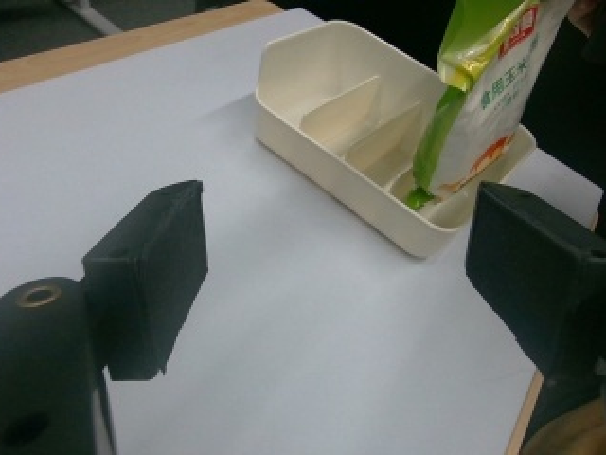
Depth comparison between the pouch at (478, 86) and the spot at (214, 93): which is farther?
The spot at (214, 93)
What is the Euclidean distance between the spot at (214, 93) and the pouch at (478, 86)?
Roughly 291 millimetres
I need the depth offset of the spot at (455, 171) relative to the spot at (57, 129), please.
Roughly -69 millimetres
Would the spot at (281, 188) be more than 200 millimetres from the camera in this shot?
Yes
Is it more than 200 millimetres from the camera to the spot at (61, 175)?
Yes
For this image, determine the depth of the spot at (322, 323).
Roughly 300 millimetres
